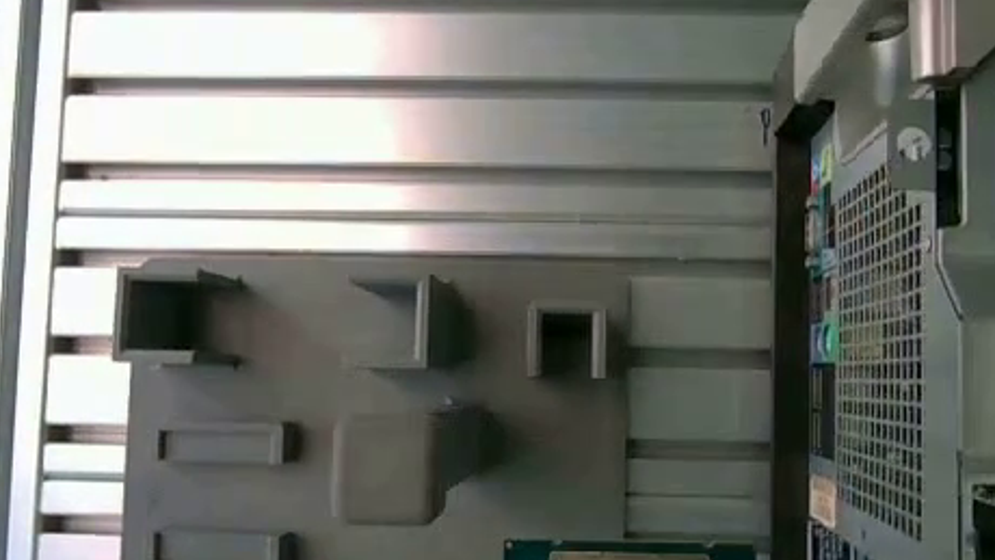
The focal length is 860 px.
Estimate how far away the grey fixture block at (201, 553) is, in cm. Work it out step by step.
Real span ≈ 6.0 cm
Endpoints: (152, 552), (290, 557)
Span in pixels = √((290 - 152)² + (557 - 552)²) = 138 px
Depth = focal length × real span / span in pixels = 860 × 6.0 / 138 = 37.4 cm
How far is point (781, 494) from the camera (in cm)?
35.3
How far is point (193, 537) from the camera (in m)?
0.359
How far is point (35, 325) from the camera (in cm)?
38.7
